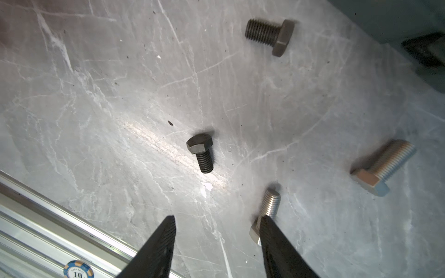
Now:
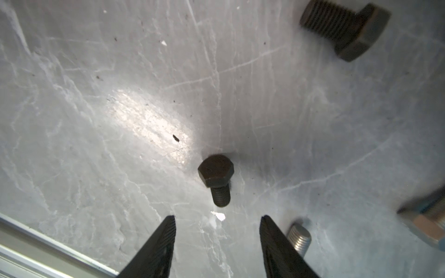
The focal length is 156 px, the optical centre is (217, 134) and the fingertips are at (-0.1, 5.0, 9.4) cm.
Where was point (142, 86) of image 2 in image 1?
[145, 86]
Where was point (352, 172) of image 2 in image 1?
[306, 141]
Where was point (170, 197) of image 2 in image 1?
[168, 172]
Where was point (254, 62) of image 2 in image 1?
[220, 64]
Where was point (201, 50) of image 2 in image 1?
[184, 59]
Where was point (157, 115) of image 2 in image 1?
[157, 107]
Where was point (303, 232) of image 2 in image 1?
[274, 193]
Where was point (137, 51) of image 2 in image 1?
[142, 63]
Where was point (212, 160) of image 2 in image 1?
[196, 136]
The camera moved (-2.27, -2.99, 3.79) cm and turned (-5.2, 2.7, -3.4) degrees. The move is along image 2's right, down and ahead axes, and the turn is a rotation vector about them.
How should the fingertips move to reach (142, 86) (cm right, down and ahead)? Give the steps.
Match in image 1: (145, 86)
Lens distortion: small, but non-square pixels can throw off triangulation
Depth ≈ 10.2 cm
Right of the camera = (x - centre x) × depth / focal length = (142 - 217) × 10.2 / 156 = -4.9 cm
Down from the camera = (y - centre y) × depth / focal length = (86 - 134) × 10.2 / 156 = -3.1 cm
Offset = (right, down, depth) - fingertips = (-4.9, -3.1, 10.2) - (-0.1, 5.0, 9.4) = (-4.8, -8.1, 0.8) cm
Between the fingers? no
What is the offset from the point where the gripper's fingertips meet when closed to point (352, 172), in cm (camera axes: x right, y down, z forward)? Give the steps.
Match in image 1: (306, 141)
Lens distortion: small
With the camera's turn undone = (306, 141) rotated by (5.2, -2.7, 3.4) degrees = (296, 132)
Parallax in x = 296 - 352 = -56 px
Pixels from centre = 296 - 217 = 79 px
Depth = (focal length × move right - pixels from centre × move ahead) / parallax = (156 × (-2.27) - 79 × 3.79) / (-56) = (-354.12 - 299.41) / (-56) = -653.53 / (-56) = 11.7 cm
Right of the camera ≈ 10.2 cm
Down from the camera ≈ 2.7 cm
Offset = (right, down, depth) - fingertips = (10.2, 2.7, 11.7) - (-0.1, 5.0, 9.4) = (10.3, -2.3, 2.3) cm
Between the fingers? no
